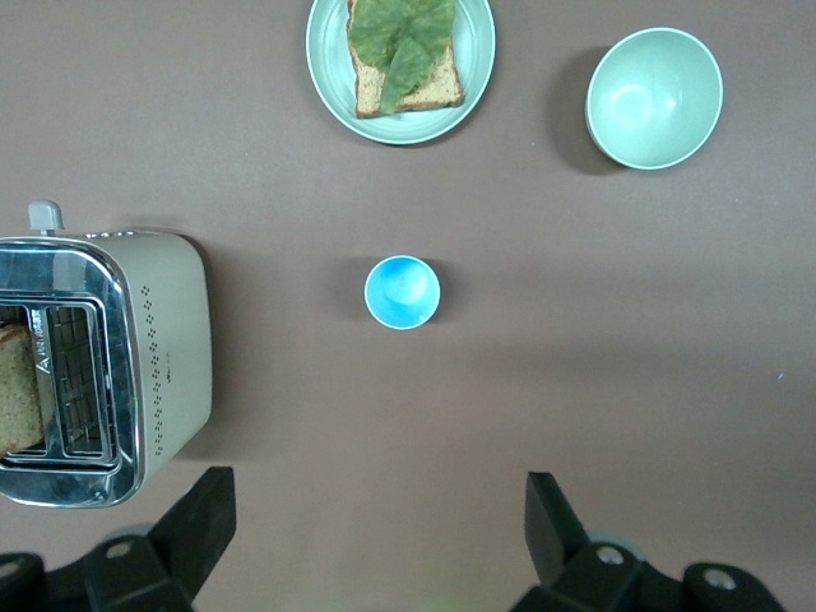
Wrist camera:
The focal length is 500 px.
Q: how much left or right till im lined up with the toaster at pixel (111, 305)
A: Around 24.5 cm left.
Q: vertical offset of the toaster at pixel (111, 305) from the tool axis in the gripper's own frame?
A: Moving 4.5 cm up aligns it.
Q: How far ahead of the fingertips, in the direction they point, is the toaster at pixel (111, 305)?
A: 25.6 cm or so.
